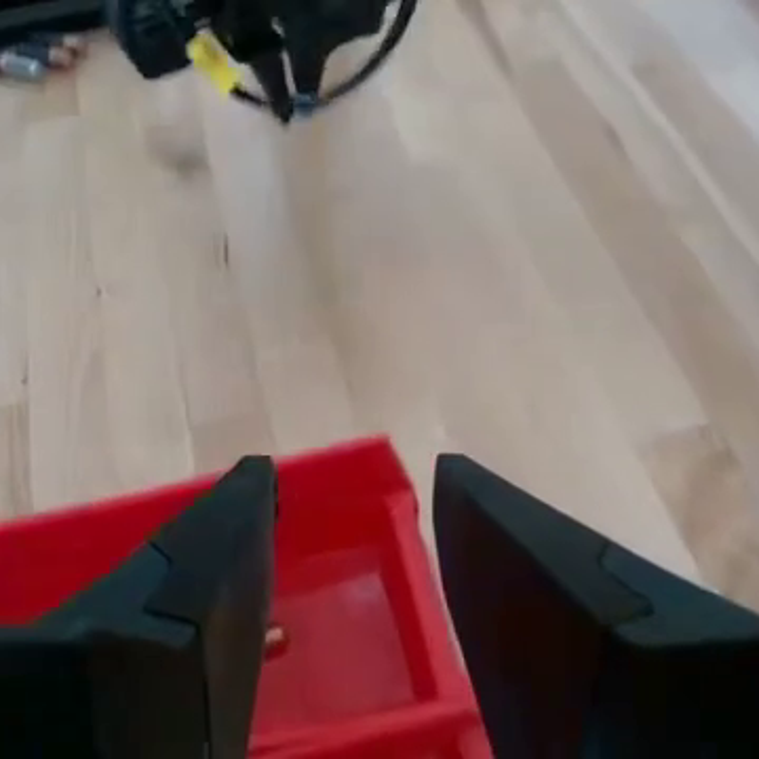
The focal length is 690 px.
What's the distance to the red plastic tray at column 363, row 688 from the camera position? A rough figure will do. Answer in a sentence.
In this image, the depth of the red plastic tray is roughly 32 cm.
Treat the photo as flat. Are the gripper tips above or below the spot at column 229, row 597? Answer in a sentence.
In the photo, the gripper tips are above the spot at column 229, row 597.
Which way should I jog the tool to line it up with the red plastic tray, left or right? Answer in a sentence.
Compared with the jaws, the red plastic tray is off to the right.
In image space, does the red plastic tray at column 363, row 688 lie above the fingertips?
No.
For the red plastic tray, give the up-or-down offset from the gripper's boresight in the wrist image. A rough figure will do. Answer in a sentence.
The up/down move of the end effector in its own frame that lines it up with the red plastic tray is 19 cm down.
